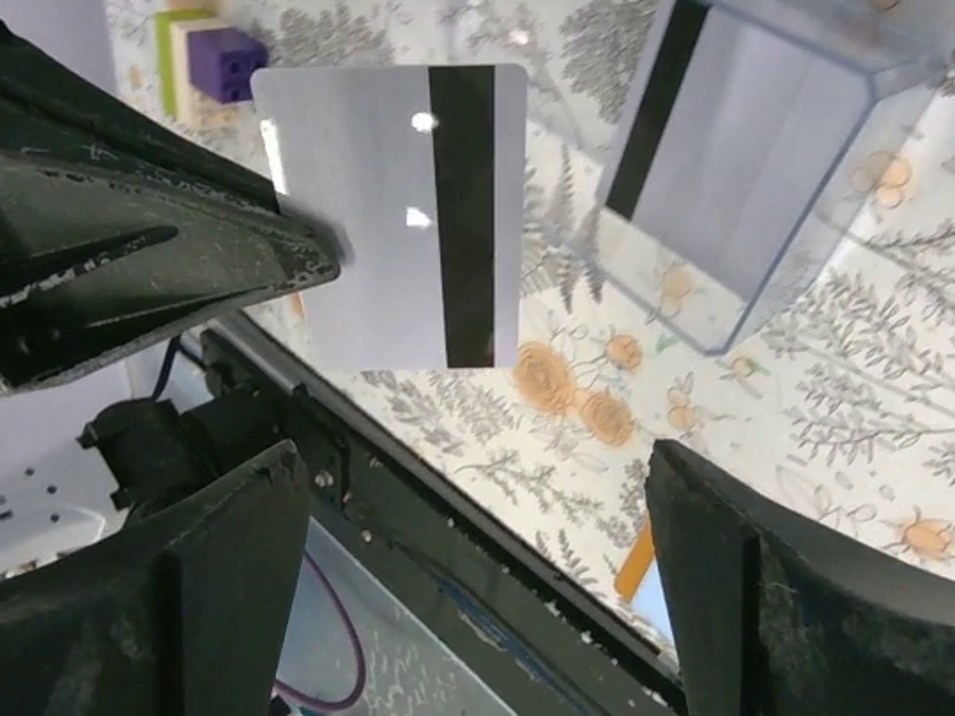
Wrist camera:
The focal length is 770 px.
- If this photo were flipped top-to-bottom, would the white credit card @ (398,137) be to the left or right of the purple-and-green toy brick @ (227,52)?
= right
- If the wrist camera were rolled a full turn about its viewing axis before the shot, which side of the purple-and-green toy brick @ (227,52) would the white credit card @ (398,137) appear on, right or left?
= right
